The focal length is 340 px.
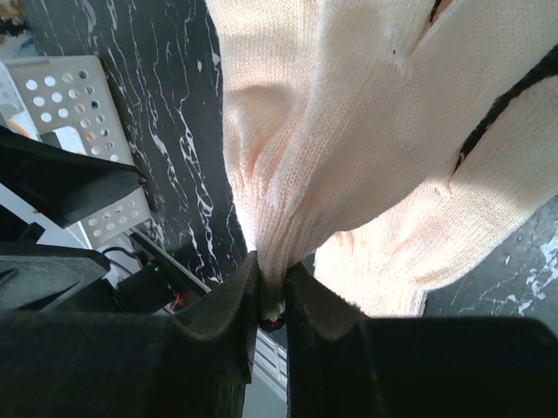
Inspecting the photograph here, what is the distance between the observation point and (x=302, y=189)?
11.1 cm

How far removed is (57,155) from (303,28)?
153 mm

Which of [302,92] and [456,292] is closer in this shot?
[302,92]

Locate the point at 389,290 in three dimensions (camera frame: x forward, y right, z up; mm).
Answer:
(187, 60, -43)

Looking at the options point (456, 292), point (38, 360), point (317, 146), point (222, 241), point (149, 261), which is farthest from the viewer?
point (149, 261)

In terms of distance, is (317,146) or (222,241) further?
(222,241)

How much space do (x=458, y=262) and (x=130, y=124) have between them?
342 millimetres

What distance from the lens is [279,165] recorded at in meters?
0.122

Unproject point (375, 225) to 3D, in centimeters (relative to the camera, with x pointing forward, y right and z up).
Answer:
(17.3, 4.8, -0.6)

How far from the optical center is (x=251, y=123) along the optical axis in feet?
0.470

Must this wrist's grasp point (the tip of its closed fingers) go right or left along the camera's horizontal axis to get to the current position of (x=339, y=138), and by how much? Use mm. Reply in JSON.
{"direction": "right", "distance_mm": 22}

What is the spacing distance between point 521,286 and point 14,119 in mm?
641

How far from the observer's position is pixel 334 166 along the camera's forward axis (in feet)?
0.367

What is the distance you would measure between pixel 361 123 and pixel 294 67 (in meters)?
0.047

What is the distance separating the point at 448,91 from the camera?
0.361 feet

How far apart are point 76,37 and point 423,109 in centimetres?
40.1

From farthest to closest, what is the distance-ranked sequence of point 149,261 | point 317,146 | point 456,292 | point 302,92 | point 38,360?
point 149,261 → point 456,292 → point 302,92 → point 317,146 → point 38,360

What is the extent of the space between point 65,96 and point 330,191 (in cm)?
32.8

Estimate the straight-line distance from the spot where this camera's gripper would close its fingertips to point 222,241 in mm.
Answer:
190

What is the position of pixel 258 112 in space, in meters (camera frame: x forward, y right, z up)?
(0.145, -0.009, 0.042)

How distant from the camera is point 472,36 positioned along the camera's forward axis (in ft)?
0.341

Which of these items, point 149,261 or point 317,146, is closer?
point 317,146

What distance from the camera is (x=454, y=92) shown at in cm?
11.0

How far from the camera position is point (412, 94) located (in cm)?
10.9

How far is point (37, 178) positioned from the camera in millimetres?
199

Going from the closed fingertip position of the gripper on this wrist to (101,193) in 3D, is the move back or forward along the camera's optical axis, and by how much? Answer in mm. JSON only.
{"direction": "forward", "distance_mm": 59}

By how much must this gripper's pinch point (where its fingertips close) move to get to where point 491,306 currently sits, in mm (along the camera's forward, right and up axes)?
(11, 102, -25)
